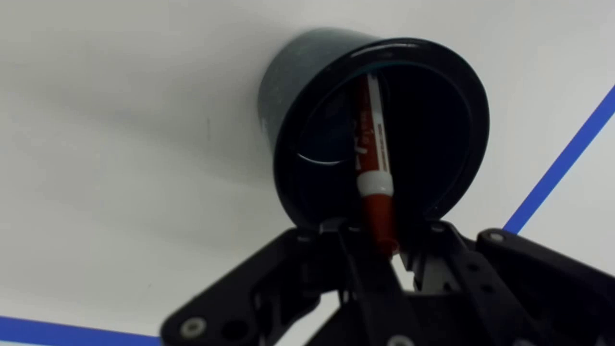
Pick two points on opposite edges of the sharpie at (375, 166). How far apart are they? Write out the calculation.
True size ≈ 1.5 cm
Opposite edges: (356, 169), (389, 165)
Size in pixels = √((389 − 356)² + (169 − 165)²) = 33 px
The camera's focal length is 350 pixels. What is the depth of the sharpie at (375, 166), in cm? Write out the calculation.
Depth = focal length × true size ÷ size in pixels = 350 × 1.5 ÷ 33 = 15.9 cm
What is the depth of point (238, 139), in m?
0.232
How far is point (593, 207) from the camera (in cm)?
37.4
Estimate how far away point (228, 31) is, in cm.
20.2
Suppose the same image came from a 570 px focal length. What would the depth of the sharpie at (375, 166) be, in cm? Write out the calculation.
Depth = focal length × true size ÷ size in pixels = 570 × 1.5 ÷ 33 = 25.9 cm
